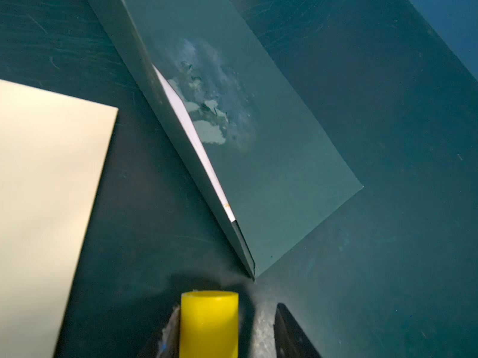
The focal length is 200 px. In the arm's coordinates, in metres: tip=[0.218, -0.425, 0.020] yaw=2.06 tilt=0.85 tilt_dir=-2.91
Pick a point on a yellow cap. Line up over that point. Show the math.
Yellow cap: pixel (209, 322)
Spot straight below the gripper: (229, 304)
Error right in the picture ~ -0.012 m
Error up in the picture ~ -0.004 m
Picture right, in the arm's axes = (cos(yaw), sin(yaw)) = (cos(2.06), sin(2.06)) = (-0.470, 0.883)
Picture up, in the arm's axes = (-sin(yaw), cos(yaw)) = (-0.883, -0.470)
Move = error right * picture right + error up * picture up = -0.012 * (-0.470, 0.883) + (-0.004) * (-0.883, -0.470) = (0.009, -0.009) m
New position = tip + move = (0.218, -0.425) + (0.009, -0.009) = (0.227, -0.434) m
Length of the move = sqrt(0.009**2 + (-0.009)**2) = 0.013 m
Lined up already (within 0.02 m)? 0.013 < 0.02, so yes
